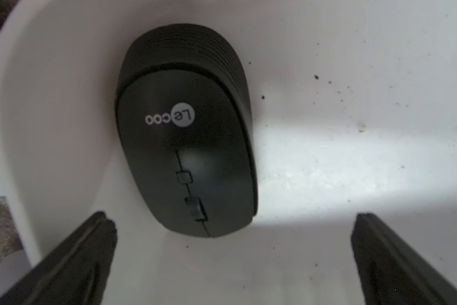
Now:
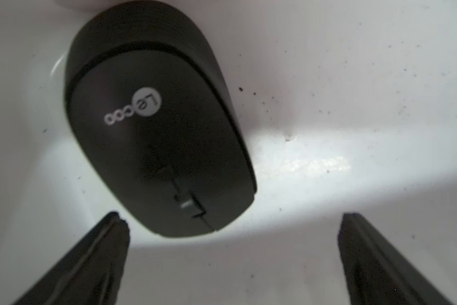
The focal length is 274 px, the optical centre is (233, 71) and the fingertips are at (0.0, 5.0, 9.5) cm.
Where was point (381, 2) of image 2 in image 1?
out of view
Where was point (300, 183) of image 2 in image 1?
[371, 176]
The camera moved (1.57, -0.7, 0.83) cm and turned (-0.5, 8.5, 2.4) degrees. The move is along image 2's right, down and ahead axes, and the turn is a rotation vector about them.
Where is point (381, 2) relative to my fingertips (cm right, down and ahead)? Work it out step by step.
Match in image 1: out of view, so can't triangulate
Depth by eye ≈ 11.4 cm
Right of the camera ≈ 6.2 cm
Down from the camera ≈ -2.7 cm
Offset = (right, down, depth) − fingertips = (6.2, -2.7, 11.4) − (0.0, 5.0, 9.5) = (6.2, -7.7, 1.9) cm
Between the fingers? no
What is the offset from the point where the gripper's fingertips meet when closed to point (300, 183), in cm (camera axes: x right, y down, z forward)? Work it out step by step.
Match in image 1: (371, 176)
Lens distortion: small
With the camera's turn undone = (371, 176) rotated by (0.5, -8.5, -2.4) degrees = (327, 162)
Disparity in x = 327 − 300 = 27 px
Pixels from centre = 327 − 233 = 94 px
Depth = (focal length × move right − pixels from centre × move ahead) ÷ disparity = (274 × 1.57 − 94 × 0.83) ÷ 27 = (430.18 − 78.02) ÷ 27 = 352.16 ÷ 27 = 13.0 cm
Right of the camera ≈ 3.2 cm
Down from the camera ≈ 5.0 cm
Offset = (right, down, depth) − fingertips = (3.2, 5.0, 13.0) − (0.0, 5.0, 9.5) = (3.2, 0.0, 3.5) cm
Between the fingers? no
